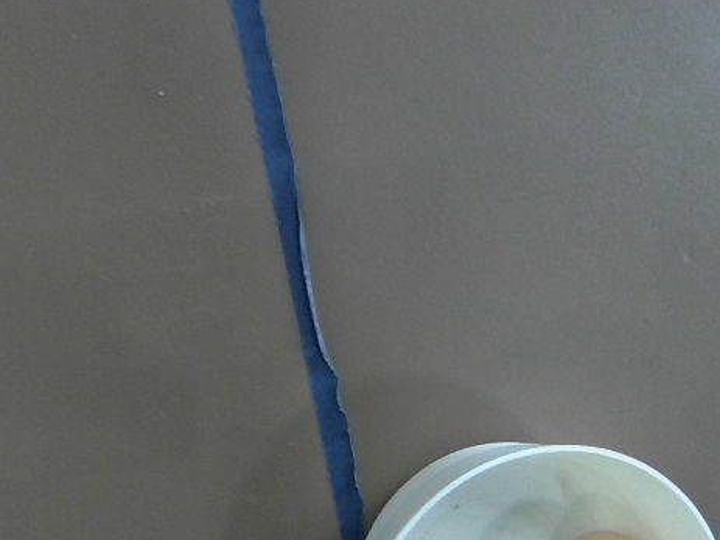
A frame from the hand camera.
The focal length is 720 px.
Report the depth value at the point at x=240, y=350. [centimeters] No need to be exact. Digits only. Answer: 24
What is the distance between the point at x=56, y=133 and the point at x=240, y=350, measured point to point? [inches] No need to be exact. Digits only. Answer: 4
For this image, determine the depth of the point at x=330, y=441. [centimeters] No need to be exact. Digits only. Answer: 24
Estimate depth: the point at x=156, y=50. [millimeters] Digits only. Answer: 226
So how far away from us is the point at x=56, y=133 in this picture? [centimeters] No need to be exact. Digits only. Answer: 22
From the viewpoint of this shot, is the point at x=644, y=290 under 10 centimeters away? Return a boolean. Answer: False
